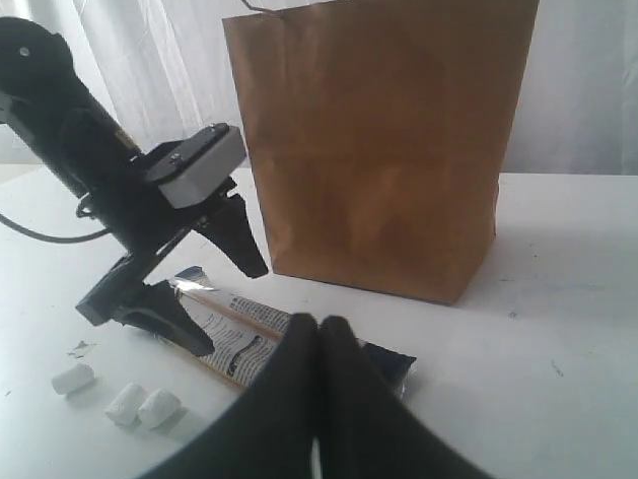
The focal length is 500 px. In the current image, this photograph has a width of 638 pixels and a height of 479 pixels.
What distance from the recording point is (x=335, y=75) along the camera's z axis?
0.422 meters

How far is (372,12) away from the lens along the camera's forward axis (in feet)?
1.259

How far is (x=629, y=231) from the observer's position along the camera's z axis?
0.526 metres

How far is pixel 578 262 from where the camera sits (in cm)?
49.6

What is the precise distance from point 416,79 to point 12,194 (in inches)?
42.37

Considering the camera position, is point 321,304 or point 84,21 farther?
point 84,21

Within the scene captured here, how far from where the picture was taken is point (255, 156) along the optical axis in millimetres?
514

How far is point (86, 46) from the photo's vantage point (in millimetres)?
1155

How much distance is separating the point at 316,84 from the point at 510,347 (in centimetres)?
27.3

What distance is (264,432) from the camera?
0.071 m

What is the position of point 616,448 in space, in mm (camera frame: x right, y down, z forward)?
(183, 128, 316)

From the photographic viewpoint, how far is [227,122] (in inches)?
40.90

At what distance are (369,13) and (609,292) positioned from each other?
316 millimetres

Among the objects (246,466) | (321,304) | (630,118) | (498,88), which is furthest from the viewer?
(630,118)

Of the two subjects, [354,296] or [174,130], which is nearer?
[354,296]

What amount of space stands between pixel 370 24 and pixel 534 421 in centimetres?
31.2

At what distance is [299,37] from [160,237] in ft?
0.684

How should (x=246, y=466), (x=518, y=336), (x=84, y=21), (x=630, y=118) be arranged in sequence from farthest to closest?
(x=84, y=21) → (x=630, y=118) → (x=518, y=336) → (x=246, y=466)

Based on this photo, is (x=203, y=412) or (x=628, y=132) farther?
(x=628, y=132)

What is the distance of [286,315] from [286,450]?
1.217 ft

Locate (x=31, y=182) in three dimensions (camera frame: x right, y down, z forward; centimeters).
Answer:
(-69.1, -13.9, 121.2)

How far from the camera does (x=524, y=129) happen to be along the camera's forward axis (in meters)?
0.740

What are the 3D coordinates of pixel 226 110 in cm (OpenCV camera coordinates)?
(-19.1, -26.8, 102.9)
